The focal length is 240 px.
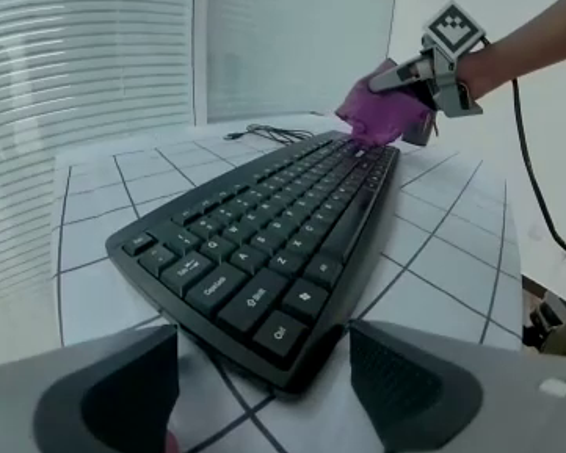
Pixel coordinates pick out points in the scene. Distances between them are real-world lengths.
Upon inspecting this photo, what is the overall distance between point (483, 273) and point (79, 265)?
32.1 centimetres

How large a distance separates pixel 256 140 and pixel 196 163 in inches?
6.21

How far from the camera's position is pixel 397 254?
0.611 feet

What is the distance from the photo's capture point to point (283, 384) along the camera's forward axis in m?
0.086

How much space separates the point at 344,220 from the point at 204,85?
0.499m

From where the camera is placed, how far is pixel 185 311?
0.345ft

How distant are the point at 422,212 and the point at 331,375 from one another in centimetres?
21.8

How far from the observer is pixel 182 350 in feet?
0.345

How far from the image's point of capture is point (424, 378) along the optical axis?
0.051m

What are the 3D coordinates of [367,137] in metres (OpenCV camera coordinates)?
(0.154, -0.159, 0.397)

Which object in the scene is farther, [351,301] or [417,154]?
[417,154]

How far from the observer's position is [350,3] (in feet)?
2.153

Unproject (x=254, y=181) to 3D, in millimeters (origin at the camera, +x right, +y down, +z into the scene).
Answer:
(-26, -42, 215)

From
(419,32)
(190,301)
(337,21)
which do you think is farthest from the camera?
(419,32)

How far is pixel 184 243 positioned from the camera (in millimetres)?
136

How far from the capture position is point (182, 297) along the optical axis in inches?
4.36

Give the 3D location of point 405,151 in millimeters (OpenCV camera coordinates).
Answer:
(272, -163, 479)

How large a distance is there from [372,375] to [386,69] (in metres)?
0.420

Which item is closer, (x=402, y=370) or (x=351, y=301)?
(x=402, y=370)

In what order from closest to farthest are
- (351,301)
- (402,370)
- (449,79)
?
(402,370) → (351,301) → (449,79)

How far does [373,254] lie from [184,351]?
14.1 cm

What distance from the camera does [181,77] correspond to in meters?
0.447

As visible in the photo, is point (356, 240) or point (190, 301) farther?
point (356, 240)
